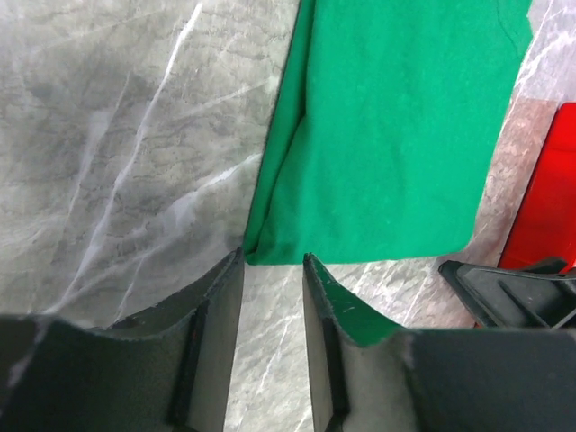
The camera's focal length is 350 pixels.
larger camera distance the point at [209, 175] or the point at [352, 161]: the point at [352, 161]
Euclidean distance the point at [269, 358] to the point at [352, 161]: 12 centimetres
the point at [269, 358] vs the point at [490, 415] closest: the point at [490, 415]
distant one of the point at [505, 21], the point at [409, 385]: the point at [505, 21]
distance camera to the point at [317, 60]: 15 centimetres
the point at [505, 21] to the point at [490, 415] straight line: 31 centimetres
